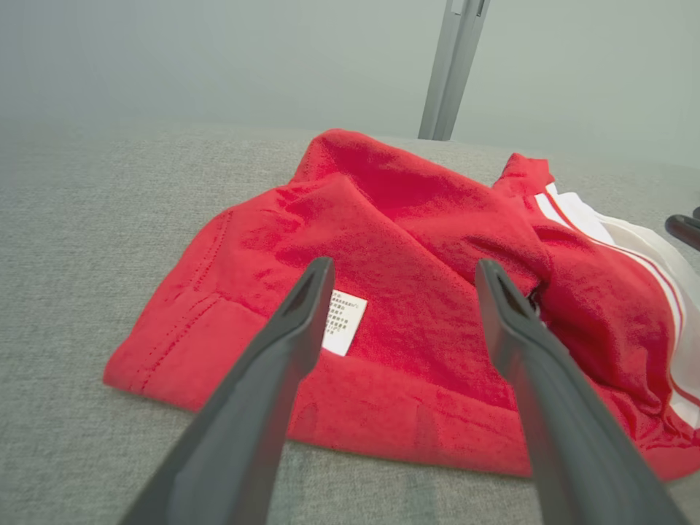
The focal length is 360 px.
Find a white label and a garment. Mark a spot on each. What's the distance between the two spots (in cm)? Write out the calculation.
White label: at (346, 308), depth ~ 18.0 cm
Garment: at (407, 399), depth ~ 15.1 cm
Gap in the image plane ~ 4.5 cm
Depth gap = 18.0 - 15.1 = 2.9 cm
Distance = sqrt(gap in the image plane**2 + depth gap**2) = sqrt(4.5**2 + 2.9**2) = 5.4 cm
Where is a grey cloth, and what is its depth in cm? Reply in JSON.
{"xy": [67, 208], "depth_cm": 22.0}
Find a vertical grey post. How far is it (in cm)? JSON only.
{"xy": [463, 35], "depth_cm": 61.8}
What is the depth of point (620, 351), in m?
0.15
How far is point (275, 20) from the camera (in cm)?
55.2
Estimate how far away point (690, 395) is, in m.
0.17
